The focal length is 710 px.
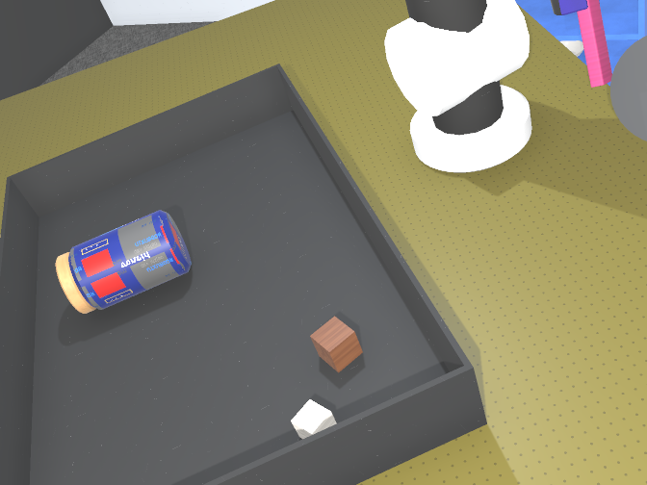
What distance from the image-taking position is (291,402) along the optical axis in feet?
2.105

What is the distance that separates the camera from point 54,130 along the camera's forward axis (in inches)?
47.89

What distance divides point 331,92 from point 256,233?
302 mm

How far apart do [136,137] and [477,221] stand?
0.496 meters

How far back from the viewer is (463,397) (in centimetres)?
54.2

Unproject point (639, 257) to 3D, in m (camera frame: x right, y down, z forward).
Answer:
(0.292, 0.014, 0.651)

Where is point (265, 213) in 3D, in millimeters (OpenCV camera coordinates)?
(-70, -36, 864)

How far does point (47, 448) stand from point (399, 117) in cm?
57.2

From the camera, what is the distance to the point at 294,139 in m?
0.970

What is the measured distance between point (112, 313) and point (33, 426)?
5.86 inches

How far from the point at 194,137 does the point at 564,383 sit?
63.1cm

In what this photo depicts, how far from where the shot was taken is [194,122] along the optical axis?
3.268ft

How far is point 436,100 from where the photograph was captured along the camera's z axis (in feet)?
2.483

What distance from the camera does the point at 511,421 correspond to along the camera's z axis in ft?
1.862

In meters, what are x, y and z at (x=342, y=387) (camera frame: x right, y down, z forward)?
(0.017, 0.130, 0.638)

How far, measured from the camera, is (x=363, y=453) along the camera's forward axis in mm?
546

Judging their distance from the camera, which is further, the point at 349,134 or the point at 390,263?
the point at 349,134

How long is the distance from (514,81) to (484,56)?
203 mm

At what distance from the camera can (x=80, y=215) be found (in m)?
0.984
